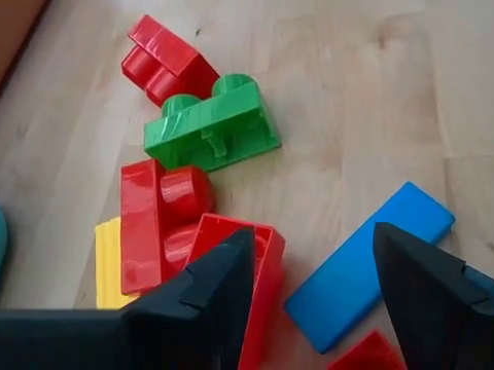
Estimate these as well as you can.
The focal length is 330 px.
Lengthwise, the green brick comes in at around 2.5 inches.
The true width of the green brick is 1.6 inches.
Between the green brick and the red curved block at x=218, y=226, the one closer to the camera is the red curved block.
